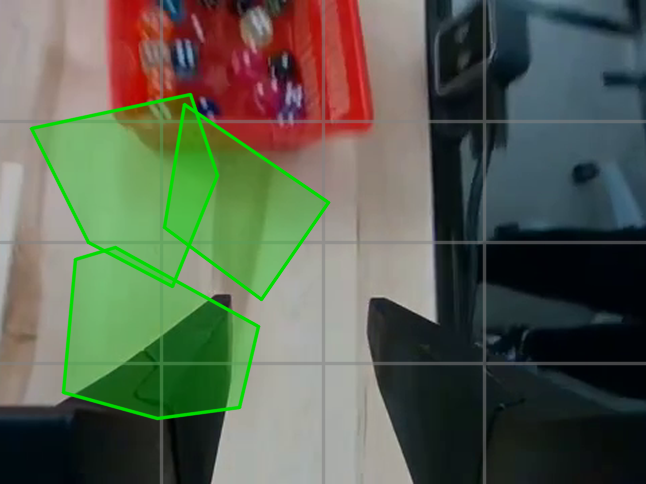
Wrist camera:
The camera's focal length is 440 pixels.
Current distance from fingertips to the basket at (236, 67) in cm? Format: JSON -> {"estimate_cm": 17.5}
